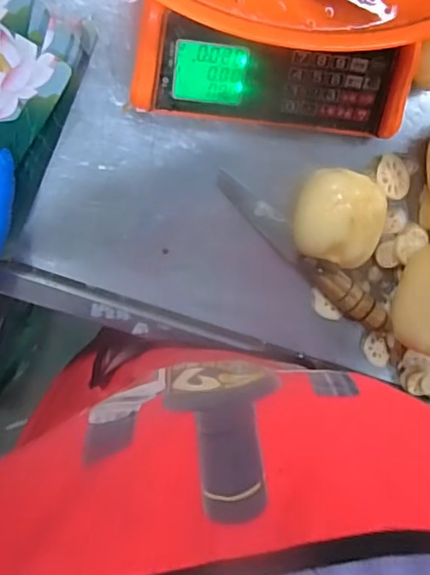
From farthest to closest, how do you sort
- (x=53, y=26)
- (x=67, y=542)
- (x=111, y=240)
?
(x=111, y=240) > (x=53, y=26) > (x=67, y=542)

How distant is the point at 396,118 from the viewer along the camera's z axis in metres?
0.45

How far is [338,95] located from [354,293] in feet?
0.60

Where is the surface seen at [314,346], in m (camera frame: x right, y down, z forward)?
(0.096, 0.051, 0.541)

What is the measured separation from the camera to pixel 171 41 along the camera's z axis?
41.1cm

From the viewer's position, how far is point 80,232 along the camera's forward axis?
0.51 m

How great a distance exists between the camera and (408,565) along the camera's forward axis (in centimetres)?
20.8

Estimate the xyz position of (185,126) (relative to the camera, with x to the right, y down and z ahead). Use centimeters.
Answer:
(-2.7, -14.9, 49.4)

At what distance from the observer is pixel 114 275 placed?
523 mm

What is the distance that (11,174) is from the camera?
44.9 cm

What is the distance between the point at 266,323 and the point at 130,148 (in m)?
0.21

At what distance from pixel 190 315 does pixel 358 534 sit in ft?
1.10

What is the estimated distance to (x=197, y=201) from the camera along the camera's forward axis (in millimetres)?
512

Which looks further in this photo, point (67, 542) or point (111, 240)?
point (111, 240)

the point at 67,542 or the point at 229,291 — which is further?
the point at 229,291

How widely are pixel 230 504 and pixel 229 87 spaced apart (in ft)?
1.08

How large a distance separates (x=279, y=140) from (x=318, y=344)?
197 mm

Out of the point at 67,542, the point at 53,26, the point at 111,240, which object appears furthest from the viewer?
the point at 111,240

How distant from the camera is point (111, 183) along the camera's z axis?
50.7 cm

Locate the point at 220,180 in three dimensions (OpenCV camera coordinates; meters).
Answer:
(0.006, -0.101, 0.506)

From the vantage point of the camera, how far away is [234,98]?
0.46 meters

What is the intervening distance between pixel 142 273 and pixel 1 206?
0.455 feet
